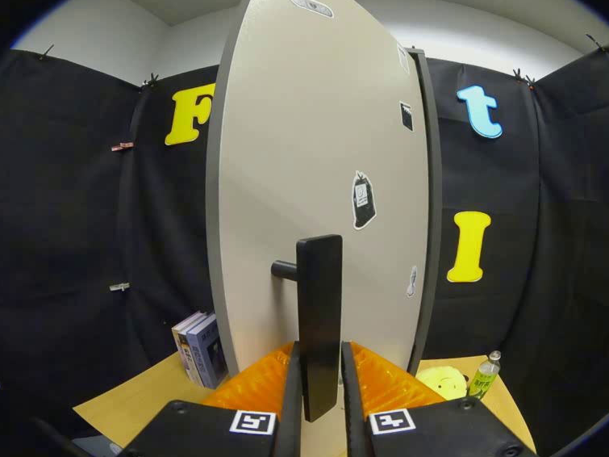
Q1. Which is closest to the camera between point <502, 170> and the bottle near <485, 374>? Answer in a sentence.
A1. The bottle near <485, 374> sits closer.

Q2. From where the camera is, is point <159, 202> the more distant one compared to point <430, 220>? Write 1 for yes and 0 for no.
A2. 1

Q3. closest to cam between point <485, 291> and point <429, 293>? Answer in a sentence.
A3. That's point <429, 293>.

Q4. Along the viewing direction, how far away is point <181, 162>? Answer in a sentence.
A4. It's about 0.980 metres away.

